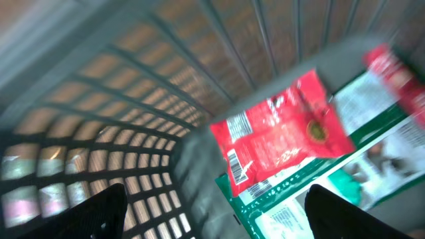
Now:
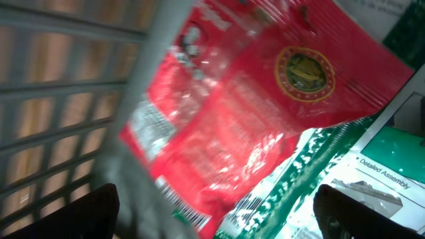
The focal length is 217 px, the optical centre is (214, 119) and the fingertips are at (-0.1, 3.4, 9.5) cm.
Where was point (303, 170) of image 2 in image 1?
[298, 178]
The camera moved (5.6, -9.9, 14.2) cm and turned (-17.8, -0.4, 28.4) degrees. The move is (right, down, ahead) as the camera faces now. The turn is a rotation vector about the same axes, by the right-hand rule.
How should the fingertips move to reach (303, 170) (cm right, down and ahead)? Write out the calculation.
In image 1: (298, 178)
Lens distortion: small
Without the rotation = (298, 178) rotated by (17.8, 0.4, -28.4) degrees = (301, 65)
Shift in y = 65 - 170 = -105 px
Pixels from centre = 65 - 119 = -54 px
Depth = (focal length * move down - pixels from centre * move ahead) / shift = (217 * (-9.9) - (-54) * 14.2) / (-105) = (-2148.3 - (-766.8)) / (-105) = -1381.5 / (-105) = 13.2 cm
Right of the camera = (x - centre x) * depth / focal length = (303 - 214) * 13.2 / 217 = 5.4 cm
Down from the camera = (y - centre y) * depth / focal length = (170 - 119) * 13.2 / 217 = 3.1 cm
From the fingertips = (right, down, depth) - fingertips = (5.4, 3.1, 13.2) - (-0.1, 3.4, 9.5) = (5.5, -0.3, 3.7) cm
Between the fingers? no
